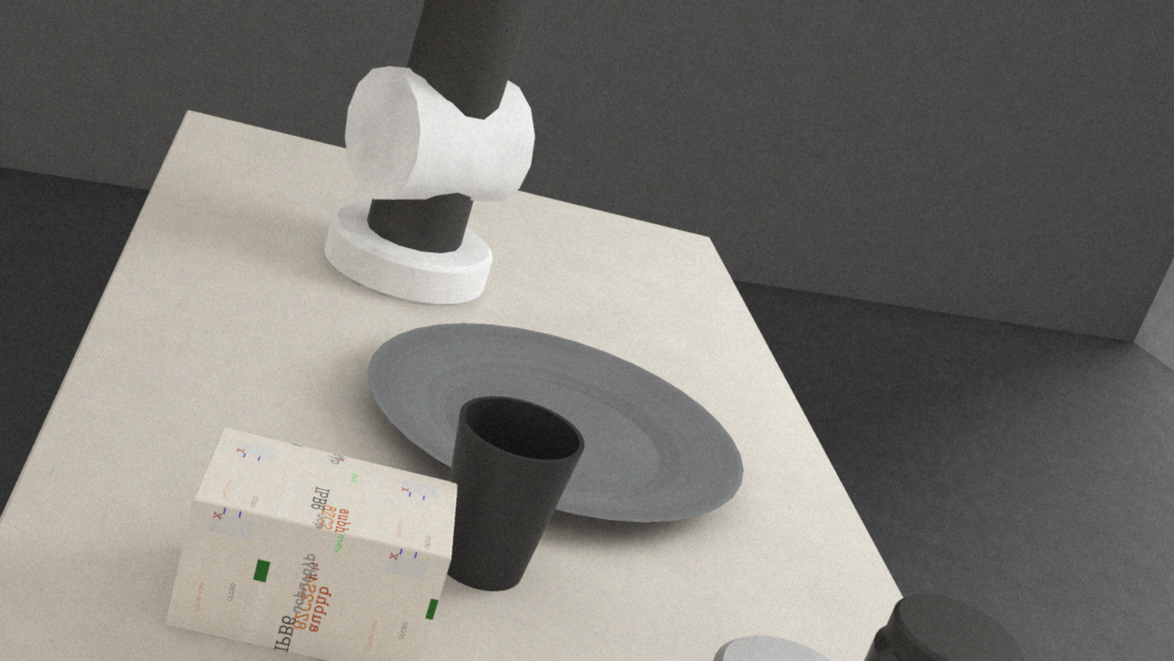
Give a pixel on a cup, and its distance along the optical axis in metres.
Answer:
(506, 486), 0.785 metres

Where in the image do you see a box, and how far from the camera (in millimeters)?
[313, 552], 698 millimeters

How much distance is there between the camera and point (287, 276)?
1134 millimetres

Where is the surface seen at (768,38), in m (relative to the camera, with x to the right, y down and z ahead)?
(0.457, -0.736, 3.707)

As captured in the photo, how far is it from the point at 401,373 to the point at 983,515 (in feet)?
7.588

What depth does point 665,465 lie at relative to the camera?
1016 millimetres

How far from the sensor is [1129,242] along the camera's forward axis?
441.5cm

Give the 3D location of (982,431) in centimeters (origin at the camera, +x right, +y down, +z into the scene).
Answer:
(94.5, 24.2, 352.0)

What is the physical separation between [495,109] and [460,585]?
0.453 meters

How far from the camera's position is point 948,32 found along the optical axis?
12.699 feet

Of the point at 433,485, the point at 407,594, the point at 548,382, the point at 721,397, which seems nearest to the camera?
the point at 407,594

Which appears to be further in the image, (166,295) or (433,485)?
(166,295)

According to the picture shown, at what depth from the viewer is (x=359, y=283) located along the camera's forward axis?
1.155m

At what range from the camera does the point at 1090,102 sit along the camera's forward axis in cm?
412.8

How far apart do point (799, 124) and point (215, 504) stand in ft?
10.847

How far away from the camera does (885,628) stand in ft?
2.226

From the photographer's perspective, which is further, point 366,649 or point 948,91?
point 948,91

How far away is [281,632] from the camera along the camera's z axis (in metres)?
0.715

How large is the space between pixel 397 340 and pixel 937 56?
313.2cm
